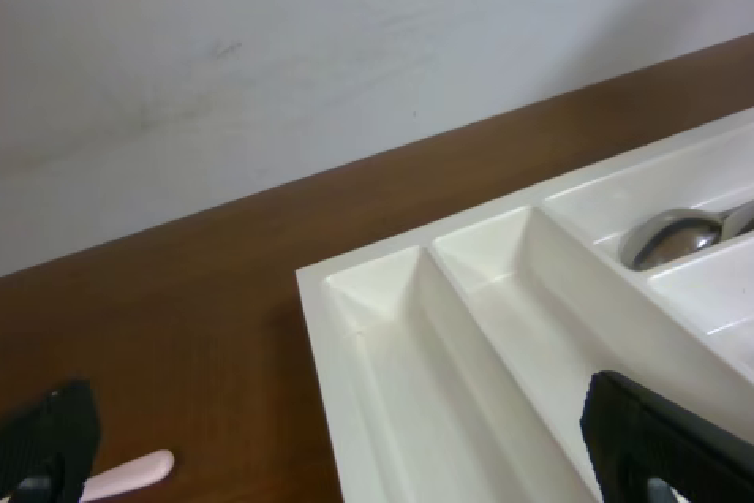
The spoon at (682, 231) lies to the gripper's right.
Taken left-right from the claw, the tray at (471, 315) is located 0.074 meters to the right.
Projected onto the approach axis, the distance from the fingertips to the spoon at (682, 231) comes to 0.236 meters.
